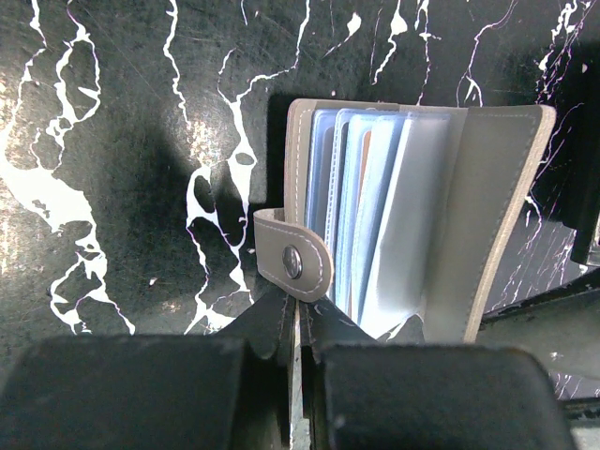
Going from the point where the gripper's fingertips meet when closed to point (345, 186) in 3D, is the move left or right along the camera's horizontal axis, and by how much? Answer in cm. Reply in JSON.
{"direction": "right", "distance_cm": 1.8}

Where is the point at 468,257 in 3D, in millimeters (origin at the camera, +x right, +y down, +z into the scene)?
(67, 12, 146)

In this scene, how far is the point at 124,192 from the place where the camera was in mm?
122

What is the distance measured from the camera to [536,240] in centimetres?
24.0

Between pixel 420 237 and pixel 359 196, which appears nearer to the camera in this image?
pixel 359 196

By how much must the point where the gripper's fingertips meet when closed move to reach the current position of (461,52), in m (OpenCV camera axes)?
(0.074, -0.099, 0.014)

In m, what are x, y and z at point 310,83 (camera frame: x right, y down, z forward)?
(0.004, -0.055, 0.138)

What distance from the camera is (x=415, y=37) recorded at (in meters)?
0.15

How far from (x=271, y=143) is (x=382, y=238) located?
6.0 cm

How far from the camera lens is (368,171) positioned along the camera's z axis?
139 millimetres

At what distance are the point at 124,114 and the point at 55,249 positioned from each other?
5.0cm

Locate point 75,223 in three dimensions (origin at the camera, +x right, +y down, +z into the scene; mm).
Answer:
(-74, -2, 119)

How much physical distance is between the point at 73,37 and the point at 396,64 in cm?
11.6

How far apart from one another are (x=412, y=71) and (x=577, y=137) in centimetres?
13.9

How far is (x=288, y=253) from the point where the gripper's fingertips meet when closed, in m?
0.04

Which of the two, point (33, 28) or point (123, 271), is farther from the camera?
point (123, 271)

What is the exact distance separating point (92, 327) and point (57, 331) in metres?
0.01

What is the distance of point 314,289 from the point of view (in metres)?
0.10

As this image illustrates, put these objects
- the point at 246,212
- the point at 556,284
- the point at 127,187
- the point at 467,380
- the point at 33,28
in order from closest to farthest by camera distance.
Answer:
the point at 467,380 → the point at 33,28 → the point at 127,187 → the point at 246,212 → the point at 556,284

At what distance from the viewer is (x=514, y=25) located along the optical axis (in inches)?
6.76

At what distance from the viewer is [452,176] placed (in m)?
0.16

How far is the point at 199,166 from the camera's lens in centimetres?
13.0

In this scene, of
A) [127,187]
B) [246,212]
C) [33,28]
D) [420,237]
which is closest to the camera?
[33,28]

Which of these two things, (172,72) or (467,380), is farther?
(172,72)

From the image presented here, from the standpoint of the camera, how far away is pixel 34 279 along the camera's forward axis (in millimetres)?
119

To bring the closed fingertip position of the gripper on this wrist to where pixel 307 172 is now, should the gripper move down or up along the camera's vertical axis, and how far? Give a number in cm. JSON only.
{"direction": "up", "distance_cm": 3.9}

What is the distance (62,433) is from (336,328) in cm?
6.2
